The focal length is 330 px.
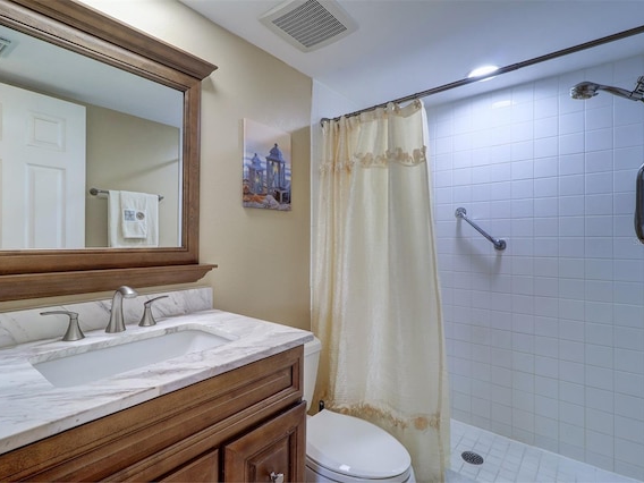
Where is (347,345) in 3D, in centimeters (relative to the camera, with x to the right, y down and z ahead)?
(13, 55, 174)

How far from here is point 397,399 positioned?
63.5 inches

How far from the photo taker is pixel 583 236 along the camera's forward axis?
185 cm

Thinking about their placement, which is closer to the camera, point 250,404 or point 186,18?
point 250,404

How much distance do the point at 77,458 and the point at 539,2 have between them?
1991 millimetres

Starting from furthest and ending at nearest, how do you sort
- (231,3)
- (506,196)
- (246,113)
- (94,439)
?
(506,196) > (246,113) > (231,3) > (94,439)

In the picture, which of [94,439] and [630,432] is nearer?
[94,439]

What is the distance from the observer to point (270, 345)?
3.08ft

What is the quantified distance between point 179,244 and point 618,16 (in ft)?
6.70

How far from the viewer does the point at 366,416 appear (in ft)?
5.63

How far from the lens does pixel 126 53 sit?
1.12 metres

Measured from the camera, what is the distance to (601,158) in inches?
71.0

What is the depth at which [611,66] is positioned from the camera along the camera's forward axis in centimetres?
180

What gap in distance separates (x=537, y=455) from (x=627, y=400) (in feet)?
1.82

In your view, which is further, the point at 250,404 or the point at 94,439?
the point at 250,404

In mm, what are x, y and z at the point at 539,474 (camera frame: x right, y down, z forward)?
(1140, 1228, 1771)

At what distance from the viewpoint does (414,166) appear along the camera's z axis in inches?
61.9

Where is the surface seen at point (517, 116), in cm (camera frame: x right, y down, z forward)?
(119, -76, 204)

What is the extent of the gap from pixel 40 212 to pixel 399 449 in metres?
1.50

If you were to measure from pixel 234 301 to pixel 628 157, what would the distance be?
2112 mm

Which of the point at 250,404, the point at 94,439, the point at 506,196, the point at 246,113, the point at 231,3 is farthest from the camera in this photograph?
the point at 506,196

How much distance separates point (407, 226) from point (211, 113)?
103 cm

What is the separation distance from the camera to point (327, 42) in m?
1.54
